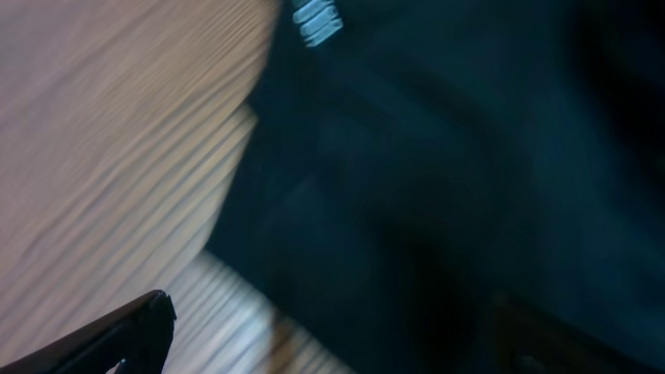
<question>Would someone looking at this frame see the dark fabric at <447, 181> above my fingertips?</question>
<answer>yes</answer>
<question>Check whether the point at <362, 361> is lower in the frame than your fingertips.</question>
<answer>yes</answer>
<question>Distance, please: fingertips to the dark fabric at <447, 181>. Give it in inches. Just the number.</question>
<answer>4.4</answer>
